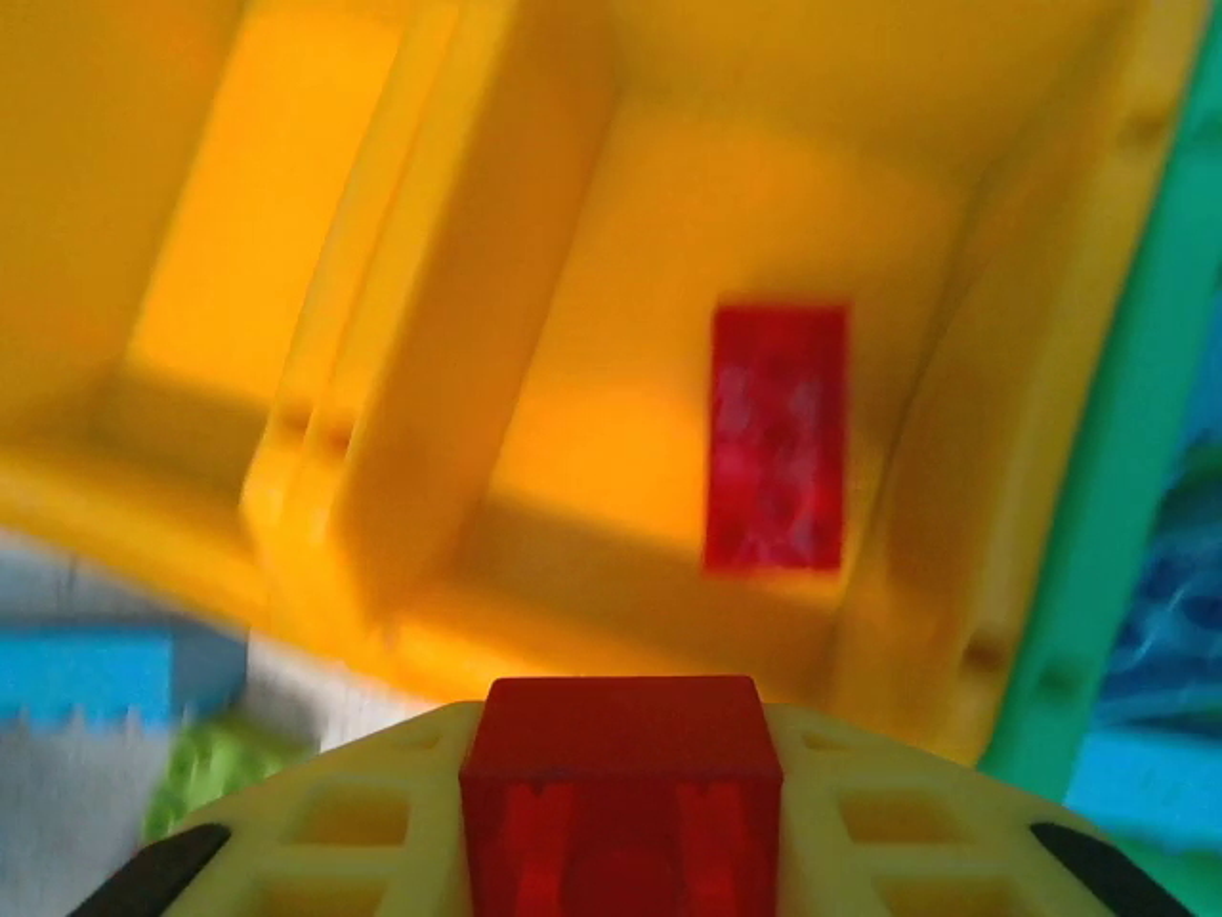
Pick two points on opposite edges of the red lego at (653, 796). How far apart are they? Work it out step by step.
Physical size ≈ 2.8 cm
Endpoints: (463, 796), (779, 796)
Apparent size = 779 − 463 = 316 px
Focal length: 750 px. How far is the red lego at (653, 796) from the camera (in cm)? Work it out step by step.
Distance from the camera = focal length × physical size ÷ apparent size = 750 × 2.8 ÷ 316 = 6.6 cm
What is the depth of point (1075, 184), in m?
0.127
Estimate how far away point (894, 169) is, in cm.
19.6
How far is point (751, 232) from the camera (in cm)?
20.0
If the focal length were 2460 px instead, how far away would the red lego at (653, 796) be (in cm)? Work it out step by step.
Distance from the camera = focal length × physical size ÷ apparent size = 2460 × 2.8 ÷ 316 = 21.8 cm
